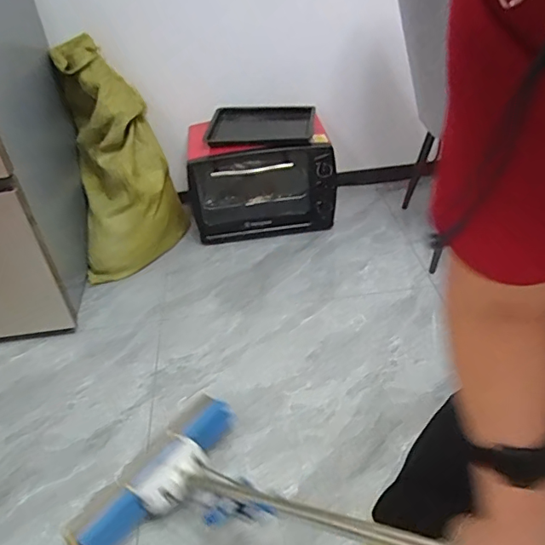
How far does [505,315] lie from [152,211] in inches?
50.79

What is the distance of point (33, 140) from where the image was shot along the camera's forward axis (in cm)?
154.7

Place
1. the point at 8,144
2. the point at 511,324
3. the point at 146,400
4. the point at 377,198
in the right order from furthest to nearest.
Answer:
the point at 377,198 > the point at 8,144 > the point at 146,400 > the point at 511,324

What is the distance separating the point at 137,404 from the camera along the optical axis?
1154 mm

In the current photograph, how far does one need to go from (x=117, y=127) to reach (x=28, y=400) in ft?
2.531

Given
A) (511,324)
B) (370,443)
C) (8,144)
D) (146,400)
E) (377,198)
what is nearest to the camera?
(511,324)

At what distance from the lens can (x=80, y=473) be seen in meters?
1.027

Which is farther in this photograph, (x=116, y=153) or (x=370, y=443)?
(x=116, y=153)

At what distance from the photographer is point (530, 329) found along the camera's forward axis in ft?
1.208

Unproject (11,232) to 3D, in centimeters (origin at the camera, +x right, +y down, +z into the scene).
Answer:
(-77.4, -12.0, 146.4)

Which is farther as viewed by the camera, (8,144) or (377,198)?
(377,198)

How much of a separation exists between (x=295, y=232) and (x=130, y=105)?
2.051 ft

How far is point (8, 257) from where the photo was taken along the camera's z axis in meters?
1.510

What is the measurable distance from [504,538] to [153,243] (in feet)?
4.226

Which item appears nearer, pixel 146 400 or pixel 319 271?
pixel 146 400

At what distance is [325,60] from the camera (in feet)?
5.264

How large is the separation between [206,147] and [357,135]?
1.923ft

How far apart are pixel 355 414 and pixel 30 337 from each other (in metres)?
0.881

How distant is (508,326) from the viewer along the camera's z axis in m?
0.370

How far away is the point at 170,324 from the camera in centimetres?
135.3

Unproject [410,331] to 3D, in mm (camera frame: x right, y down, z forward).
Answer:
(350, 150, 1249)

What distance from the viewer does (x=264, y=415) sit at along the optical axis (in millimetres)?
1106

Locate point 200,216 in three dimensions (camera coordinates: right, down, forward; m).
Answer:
(-0.228, -0.177, 1.562)
